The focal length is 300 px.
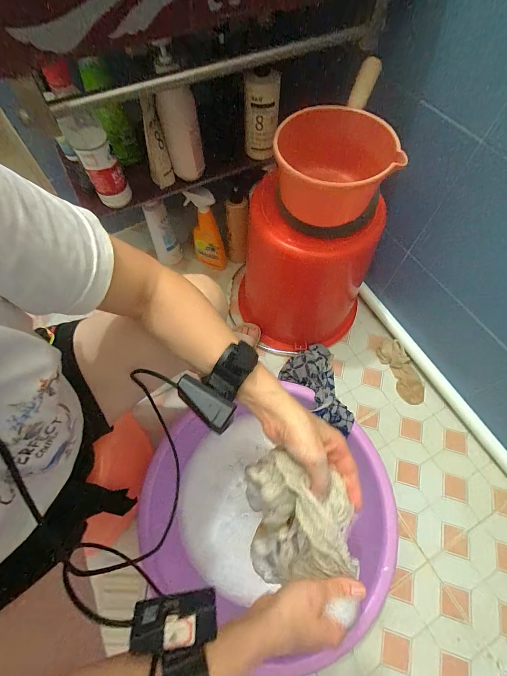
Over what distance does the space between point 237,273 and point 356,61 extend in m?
0.579

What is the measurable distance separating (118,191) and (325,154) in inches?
15.85

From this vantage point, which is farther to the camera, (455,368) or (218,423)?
(455,368)

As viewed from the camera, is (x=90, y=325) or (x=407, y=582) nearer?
(x=90, y=325)

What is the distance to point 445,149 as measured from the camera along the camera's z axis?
0.582 metres

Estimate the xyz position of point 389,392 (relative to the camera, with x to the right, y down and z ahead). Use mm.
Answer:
(363, 146, 803)

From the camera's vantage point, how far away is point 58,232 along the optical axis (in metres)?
0.229

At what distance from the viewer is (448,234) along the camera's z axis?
0.673 metres

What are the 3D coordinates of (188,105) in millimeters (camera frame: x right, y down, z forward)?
(-116, -416, 536)

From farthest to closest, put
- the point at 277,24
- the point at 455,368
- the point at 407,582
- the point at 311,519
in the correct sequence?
the point at 455,368 → the point at 407,582 → the point at 277,24 → the point at 311,519

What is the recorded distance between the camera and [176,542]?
598 mm

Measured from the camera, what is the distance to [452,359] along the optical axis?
789 millimetres

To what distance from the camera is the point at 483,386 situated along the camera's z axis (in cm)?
75.0

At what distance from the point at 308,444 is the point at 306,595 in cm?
14.1

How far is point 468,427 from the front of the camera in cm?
75.9

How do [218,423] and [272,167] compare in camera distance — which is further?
[272,167]

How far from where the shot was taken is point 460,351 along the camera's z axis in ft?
2.509

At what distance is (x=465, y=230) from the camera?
2.124 ft

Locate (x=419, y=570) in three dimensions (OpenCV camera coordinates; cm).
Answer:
(35.2, 49.1, 63.5)

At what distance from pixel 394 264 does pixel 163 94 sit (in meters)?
0.638

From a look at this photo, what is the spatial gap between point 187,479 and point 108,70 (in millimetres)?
852

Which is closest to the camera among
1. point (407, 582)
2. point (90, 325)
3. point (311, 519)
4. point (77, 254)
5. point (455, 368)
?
point (77, 254)

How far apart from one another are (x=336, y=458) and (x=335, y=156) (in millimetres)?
509
